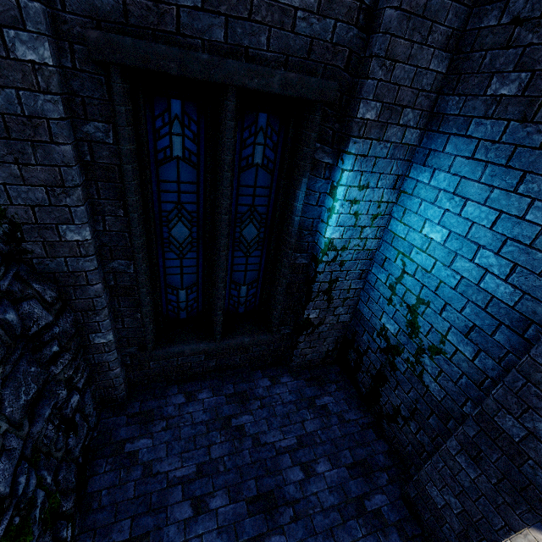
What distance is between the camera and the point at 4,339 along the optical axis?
93.5 inches

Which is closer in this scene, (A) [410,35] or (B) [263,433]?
(A) [410,35]

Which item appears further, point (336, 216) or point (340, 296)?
point (340, 296)

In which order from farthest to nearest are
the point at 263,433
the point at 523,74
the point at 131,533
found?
the point at 263,433, the point at 131,533, the point at 523,74

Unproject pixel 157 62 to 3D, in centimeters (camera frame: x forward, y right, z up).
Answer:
(237, -100, 183)

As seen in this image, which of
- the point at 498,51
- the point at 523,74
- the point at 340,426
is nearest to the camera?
the point at 523,74

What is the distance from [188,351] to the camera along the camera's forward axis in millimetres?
4352

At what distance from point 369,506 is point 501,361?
2577mm

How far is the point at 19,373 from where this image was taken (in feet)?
8.16

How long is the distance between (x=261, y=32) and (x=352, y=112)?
1251 millimetres

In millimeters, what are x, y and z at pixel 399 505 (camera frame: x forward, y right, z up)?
(3656, 1731, -3159)

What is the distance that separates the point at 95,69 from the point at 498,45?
3.82 m

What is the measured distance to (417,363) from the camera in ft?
12.3

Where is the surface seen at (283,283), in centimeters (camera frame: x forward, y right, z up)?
(421, 19, -19)

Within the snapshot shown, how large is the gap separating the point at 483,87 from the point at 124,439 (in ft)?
20.2

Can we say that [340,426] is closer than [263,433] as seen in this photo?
No

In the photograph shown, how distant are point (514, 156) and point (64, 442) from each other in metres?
5.63

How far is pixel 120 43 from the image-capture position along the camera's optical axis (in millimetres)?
2240

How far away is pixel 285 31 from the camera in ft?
8.68

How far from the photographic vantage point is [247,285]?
15.2ft

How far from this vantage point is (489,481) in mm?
2660

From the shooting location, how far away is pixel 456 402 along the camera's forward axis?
3246 millimetres

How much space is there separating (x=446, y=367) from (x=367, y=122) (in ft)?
10.2
